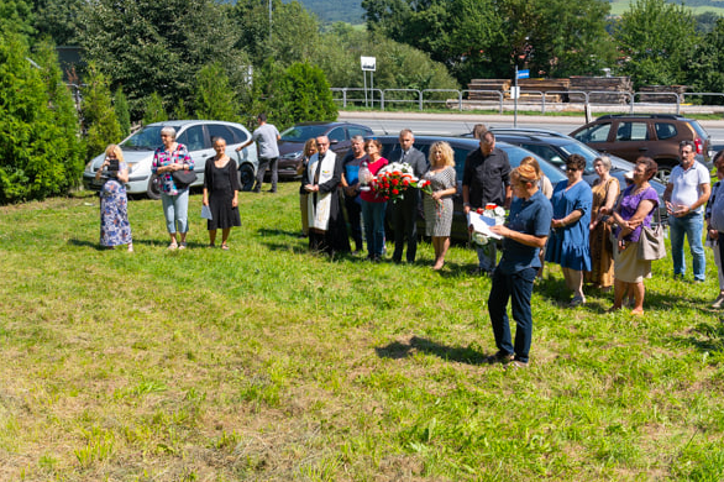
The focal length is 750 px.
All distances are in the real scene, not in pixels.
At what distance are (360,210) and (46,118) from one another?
864 centimetres

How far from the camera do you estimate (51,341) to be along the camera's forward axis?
7414 millimetres

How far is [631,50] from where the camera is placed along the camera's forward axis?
47074mm

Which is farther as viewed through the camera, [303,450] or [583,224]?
[583,224]

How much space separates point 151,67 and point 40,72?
8.86 meters

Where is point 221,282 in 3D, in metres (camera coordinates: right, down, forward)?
(-1.76, 0.51, 9.51)

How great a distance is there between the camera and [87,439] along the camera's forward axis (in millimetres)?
5408

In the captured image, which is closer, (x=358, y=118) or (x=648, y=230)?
(x=648, y=230)

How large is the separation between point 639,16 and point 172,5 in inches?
1302

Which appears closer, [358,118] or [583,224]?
[583,224]

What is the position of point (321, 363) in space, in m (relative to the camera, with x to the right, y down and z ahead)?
(-0.36, 1.10, 6.83)

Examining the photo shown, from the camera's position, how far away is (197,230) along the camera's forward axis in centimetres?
1302

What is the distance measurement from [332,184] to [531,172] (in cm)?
446

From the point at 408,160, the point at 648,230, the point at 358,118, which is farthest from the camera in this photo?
the point at 358,118

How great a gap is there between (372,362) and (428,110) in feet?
108

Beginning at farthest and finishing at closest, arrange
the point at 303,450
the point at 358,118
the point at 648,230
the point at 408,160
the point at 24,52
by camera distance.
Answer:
the point at 358,118 > the point at 24,52 > the point at 408,160 > the point at 648,230 > the point at 303,450

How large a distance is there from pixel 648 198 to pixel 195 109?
57.7ft

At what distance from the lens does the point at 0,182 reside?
51.4 feet

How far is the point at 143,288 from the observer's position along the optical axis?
9.27 m

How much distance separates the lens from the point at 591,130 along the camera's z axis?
16692 millimetres

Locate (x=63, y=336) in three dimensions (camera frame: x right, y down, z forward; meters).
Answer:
(-2.95, 0.94, 7.53)

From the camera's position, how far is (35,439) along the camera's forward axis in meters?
5.44

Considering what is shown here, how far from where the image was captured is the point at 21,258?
1084cm
